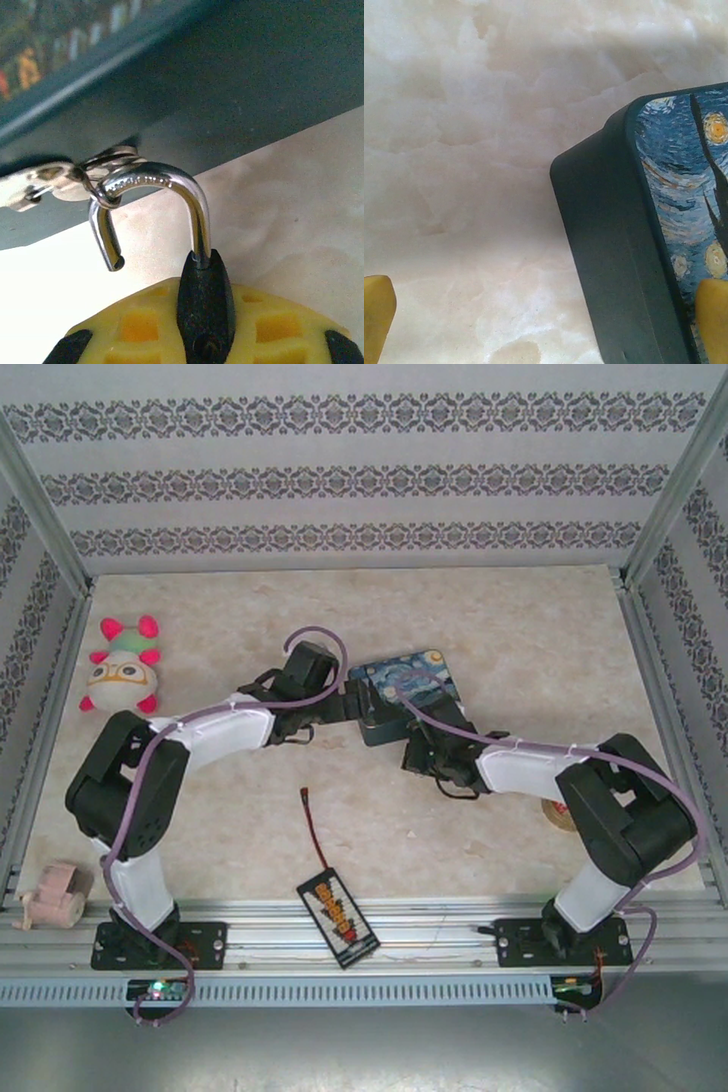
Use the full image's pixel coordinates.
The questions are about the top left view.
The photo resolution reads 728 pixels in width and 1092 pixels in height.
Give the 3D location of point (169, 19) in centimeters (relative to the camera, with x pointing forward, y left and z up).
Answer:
(4.2, 0.2, 2.3)

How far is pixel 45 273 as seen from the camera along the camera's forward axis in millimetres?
127

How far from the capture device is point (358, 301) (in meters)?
0.081

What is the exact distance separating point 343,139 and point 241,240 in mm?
43

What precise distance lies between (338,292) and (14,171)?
0.089 m

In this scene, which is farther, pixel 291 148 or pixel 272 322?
pixel 291 148

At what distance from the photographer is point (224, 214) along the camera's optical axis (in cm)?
9.8

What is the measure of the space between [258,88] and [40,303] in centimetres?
12.3

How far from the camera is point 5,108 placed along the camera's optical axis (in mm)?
51

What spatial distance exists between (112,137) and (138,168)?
11 mm

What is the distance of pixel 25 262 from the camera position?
0.132 m

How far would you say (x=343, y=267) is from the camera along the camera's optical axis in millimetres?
83

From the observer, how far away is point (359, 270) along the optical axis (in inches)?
3.21

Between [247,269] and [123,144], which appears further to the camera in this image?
[247,269]

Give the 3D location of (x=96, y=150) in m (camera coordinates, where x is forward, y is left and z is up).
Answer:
(0.067, 0.019, 0.007)

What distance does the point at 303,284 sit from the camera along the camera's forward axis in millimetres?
87

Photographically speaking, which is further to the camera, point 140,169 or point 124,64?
point 140,169
